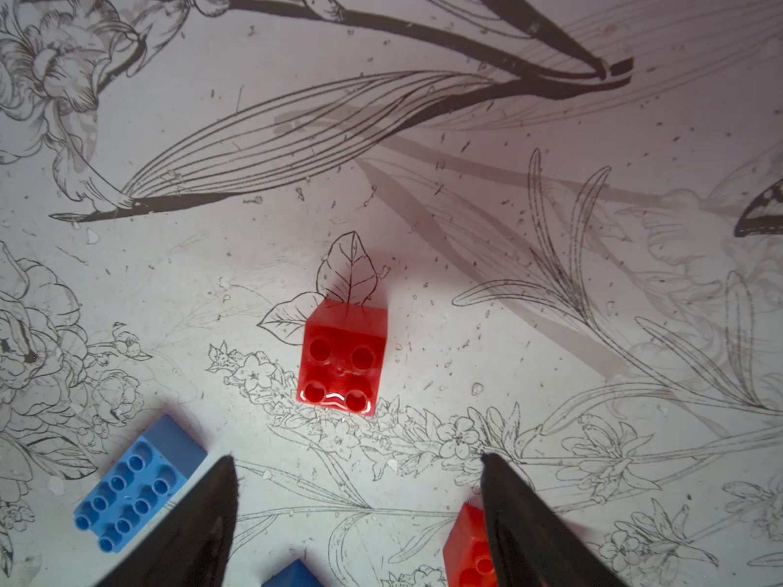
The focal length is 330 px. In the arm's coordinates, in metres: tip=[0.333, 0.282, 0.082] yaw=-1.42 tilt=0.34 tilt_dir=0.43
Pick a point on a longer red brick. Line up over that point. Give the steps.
Longer red brick: pixel (468, 548)
Where the gripper would land: (368, 417)
Offset right in the picture ≈ 0.047 m
Offset up in the picture ≈ -0.073 m
Picture right, in the arm's axes = (cos(yaw), sin(yaw)) = (cos(-1.42), sin(-1.42)) = (0.150, -0.989)
Picture up, in the arm's axes = (-sin(yaw), cos(yaw)) = (0.989, 0.150)
Move = offset right * picture right + offset up * picture up = 0.047 * (0.150, -0.989) + (-0.073) * (0.989, 0.150) = (-0.065, -0.057) m
Goal = tip + move = (0.333, 0.282) + (-0.065, -0.057) = (0.268, 0.225) m
Length of the move = sqrt((-0.065)^2 + (-0.057)^2) = 0.086 m
Already lined up (within 0.02 m)? 0.086 >= 0.02, so no
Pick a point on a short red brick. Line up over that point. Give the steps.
Short red brick: pixel (342, 355)
Where the gripper would land: (368, 417)
Offset right in the picture ≈ -0.011 m
Offset up in the picture ≈ 0.022 m
Picture right, in the arm's axes = (cos(yaw), sin(yaw)) = (cos(-1.42), sin(-1.42)) = (0.150, -0.989)
Picture up, in the arm's axes = (-sin(yaw), cos(yaw)) = (0.989, 0.150)
Move = offset right * picture right + offset up * picture up = -0.011 * (0.150, -0.989) + 0.022 * (0.989, 0.150) = (0.020, 0.014) m
Goal = tip + move = (0.333, 0.282) + (0.020, 0.014) = (0.353, 0.296) m
Length of the move = sqrt(0.020^2 + 0.014^2) = 0.024 m
Already lined up (within 0.02 m)? 0.024 >= 0.02, so no
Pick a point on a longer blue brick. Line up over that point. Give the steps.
Longer blue brick: pixel (139, 483)
Where the gripper would land: (368, 417)
Offset right in the picture ≈ -0.117 m
Offset up in the picture ≈ -0.052 m
Picture right, in the arm's axes = (cos(yaw), sin(yaw)) = (cos(-1.42), sin(-1.42)) = (0.150, -0.989)
Picture up, in the arm's axes = (-sin(yaw), cos(yaw)) = (0.989, 0.150)
Move = offset right * picture right + offset up * picture up = -0.117 * (0.150, -0.989) + (-0.052) * (0.989, 0.150) = (-0.069, 0.108) m
Goal = tip + move = (0.333, 0.282) + (-0.069, 0.108) = (0.264, 0.390) m
Length of the move = sqrt((-0.069)^2 + 0.108^2) = 0.128 m
Already lined up (within 0.02 m)? 0.128 >= 0.02, so no
